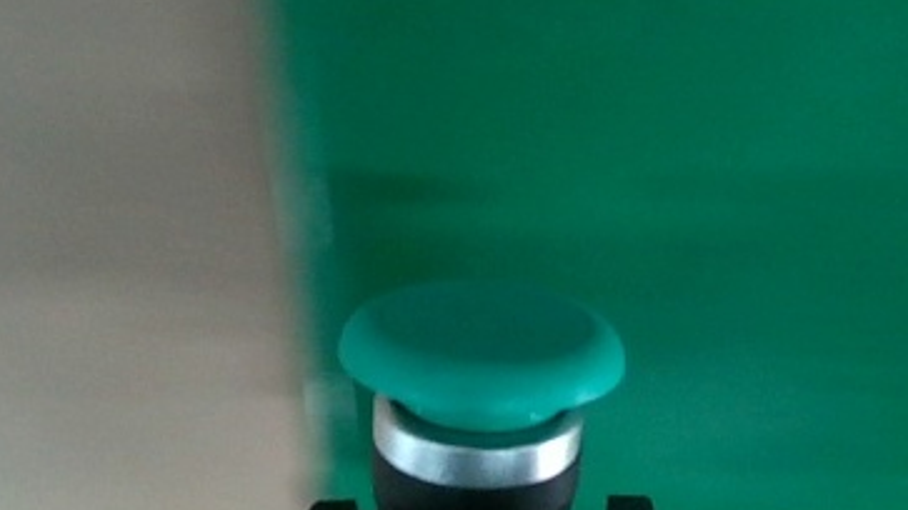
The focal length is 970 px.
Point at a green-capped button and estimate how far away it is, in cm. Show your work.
Location: (476, 356)
Edges: (338, 356), (621, 356)
Size in the image = 621 − 338 = 283 px
Physical size ≈ 4.1 cm
Distance from the camera = focal length × physical size ÷ size in the image = 970 × 4.1 ÷ 283 = 14.1 cm
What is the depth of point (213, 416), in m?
0.319
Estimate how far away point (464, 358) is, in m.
0.135
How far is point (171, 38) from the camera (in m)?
0.255
